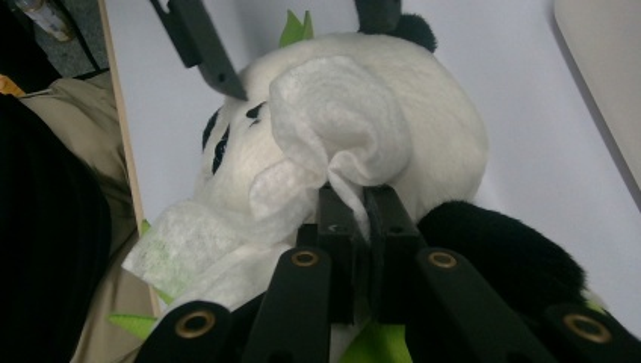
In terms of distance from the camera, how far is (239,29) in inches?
9.82

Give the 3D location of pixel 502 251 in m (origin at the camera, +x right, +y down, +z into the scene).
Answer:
(0.050, 0.019, 0.089)

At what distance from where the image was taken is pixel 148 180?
0.22m

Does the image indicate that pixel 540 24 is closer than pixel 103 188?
Yes

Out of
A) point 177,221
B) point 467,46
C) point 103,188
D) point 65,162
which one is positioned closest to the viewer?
point 177,221

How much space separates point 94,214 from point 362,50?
0.30 m

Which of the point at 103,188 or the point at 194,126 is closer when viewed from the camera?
the point at 194,126

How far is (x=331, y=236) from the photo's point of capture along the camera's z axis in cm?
7.7

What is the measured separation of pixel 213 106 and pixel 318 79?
0.505 feet

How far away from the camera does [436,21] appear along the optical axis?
0.822 ft

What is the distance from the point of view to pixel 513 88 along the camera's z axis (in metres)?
0.24

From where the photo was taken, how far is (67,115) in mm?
328

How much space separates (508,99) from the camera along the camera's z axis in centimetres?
23.4

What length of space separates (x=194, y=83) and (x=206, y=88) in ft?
0.03

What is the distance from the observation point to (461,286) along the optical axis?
0.06m

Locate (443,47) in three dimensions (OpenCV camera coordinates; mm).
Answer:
(93, -101, 245)
